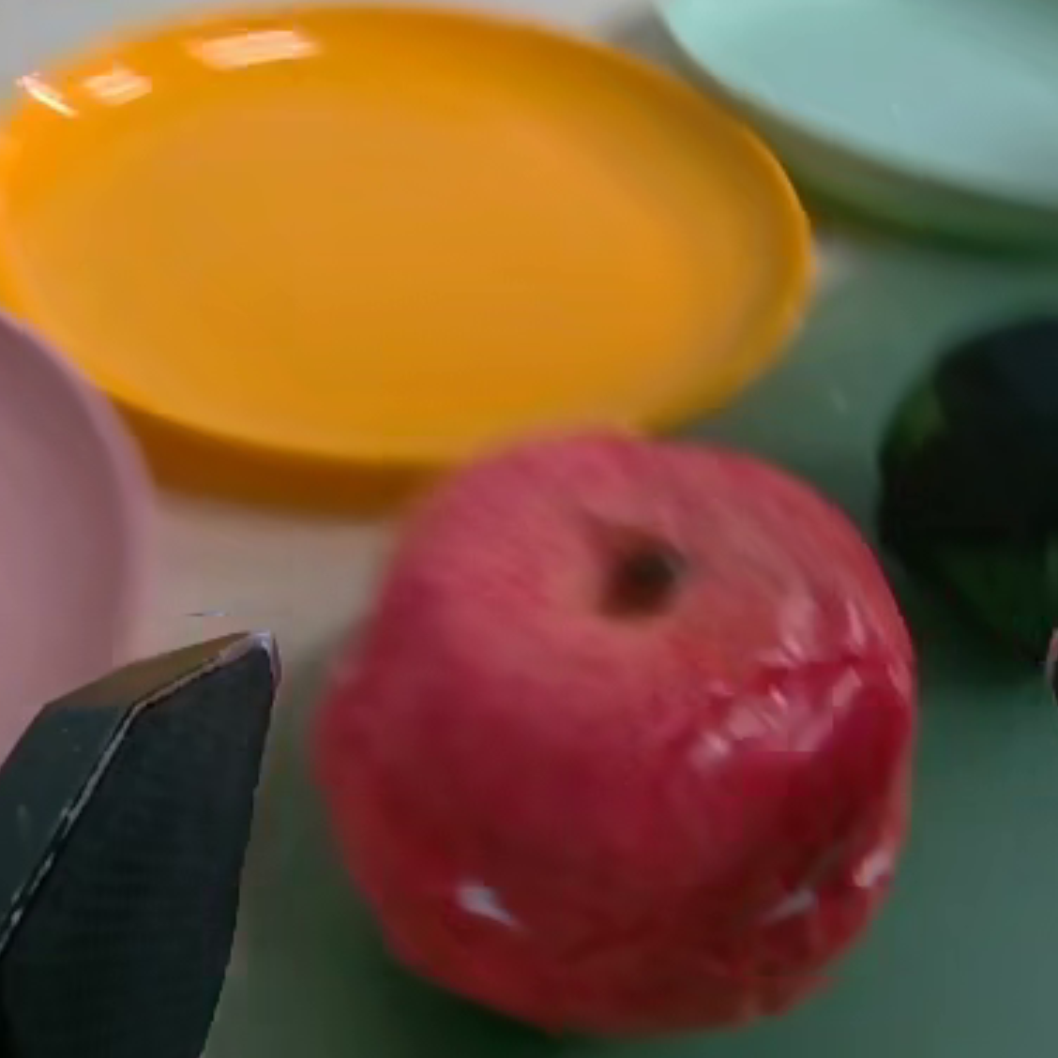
The width across the apple works out to three inches.
Along the camera's viewing axis, the apple is four inches out.
